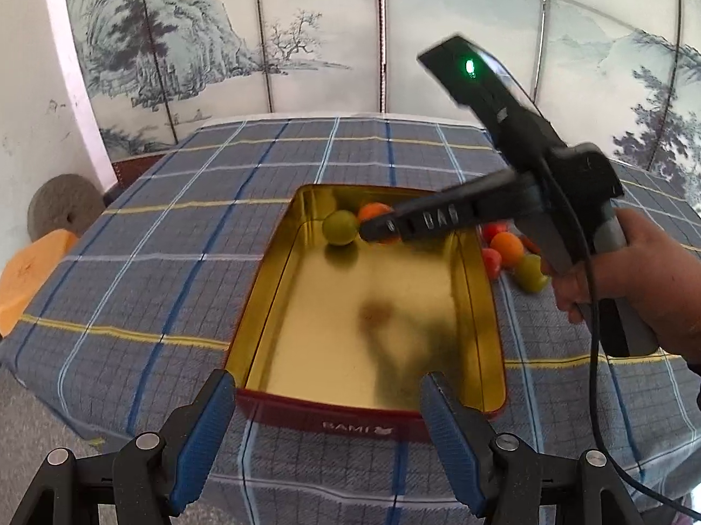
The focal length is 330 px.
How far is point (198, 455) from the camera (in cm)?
7.6
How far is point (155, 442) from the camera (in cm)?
7.0
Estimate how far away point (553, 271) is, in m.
0.16
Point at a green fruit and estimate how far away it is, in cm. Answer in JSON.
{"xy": [340, 225], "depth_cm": 32.4}
